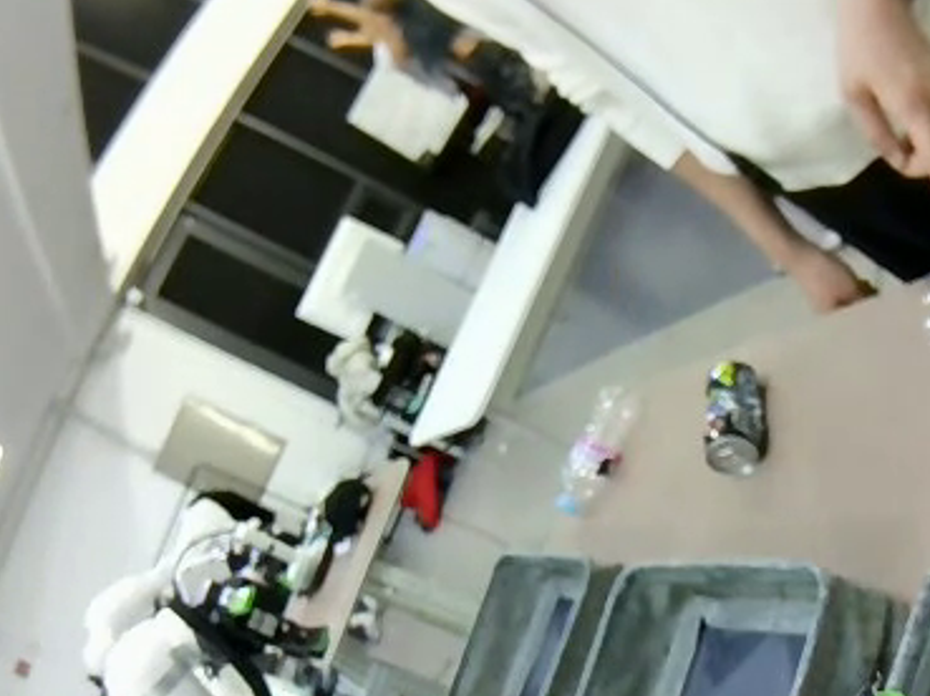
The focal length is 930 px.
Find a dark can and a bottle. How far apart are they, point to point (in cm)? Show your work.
Dark can: at (734, 414), depth ≈ 87.1 cm
Bottle: at (593, 455), depth ≈ 115.4 cm
Offset in the image plane ≈ 13.0 cm
Depth offset = 115.4 - 87.1 = 28.3 cm
Distance = sqrt(offset in the image plane^2 + depth offset^2) = sqrt(13.0^2 + 28.3^2) = 31.1 cm
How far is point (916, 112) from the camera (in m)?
0.607
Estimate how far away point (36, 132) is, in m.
3.269
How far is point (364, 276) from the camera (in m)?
4.323
